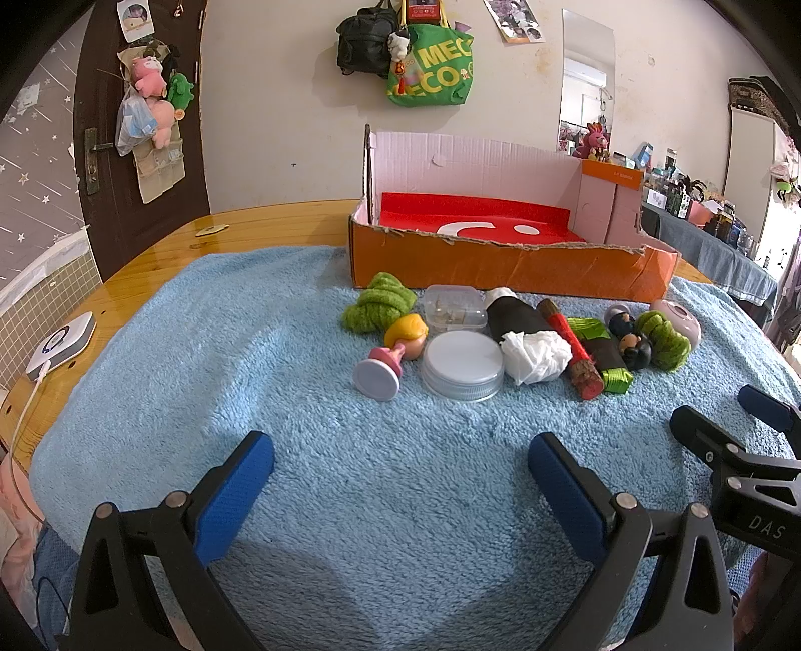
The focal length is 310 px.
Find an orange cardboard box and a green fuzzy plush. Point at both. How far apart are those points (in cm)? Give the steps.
Orange cardboard box: at (621, 263), depth ≈ 17.3 cm
Green fuzzy plush: at (385, 301), depth ≈ 15.1 cm
Difference across the image ≈ 16.9 cm
Depth difference = 17.3 - 15.1 = 2.2 cm
Straight-line distance = √(difference across the image² + depth difference²) = √(16.9² + 2.2²) = 17.0 cm
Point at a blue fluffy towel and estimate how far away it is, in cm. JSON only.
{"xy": [401, 523], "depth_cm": 8.7}
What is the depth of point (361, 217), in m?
0.200
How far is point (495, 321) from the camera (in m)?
0.156
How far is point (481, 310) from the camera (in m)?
0.168
